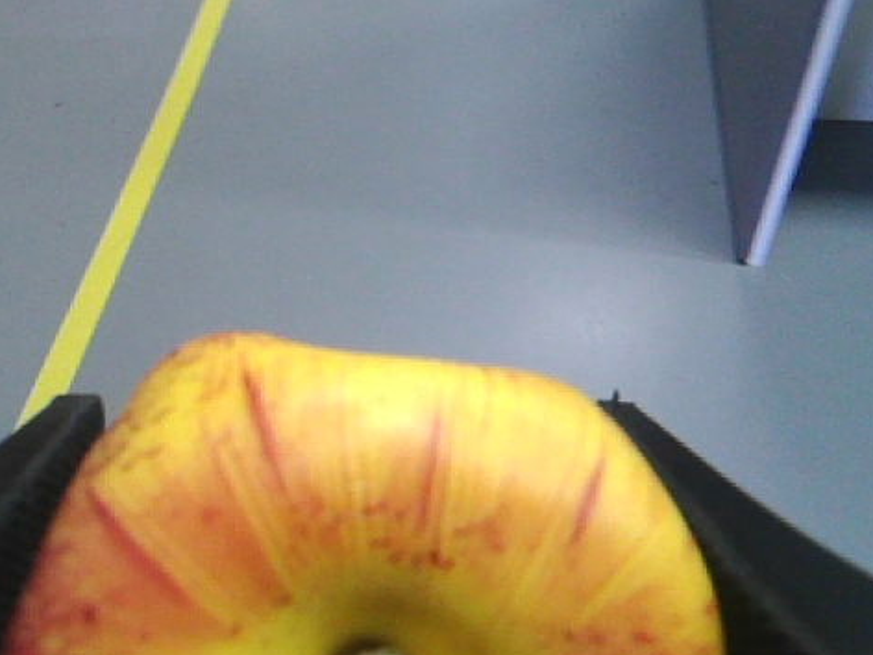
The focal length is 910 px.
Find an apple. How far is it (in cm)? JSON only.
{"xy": [304, 528], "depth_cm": 8.6}
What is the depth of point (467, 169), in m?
1.559
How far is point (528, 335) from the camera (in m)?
1.338
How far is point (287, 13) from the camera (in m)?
1.912
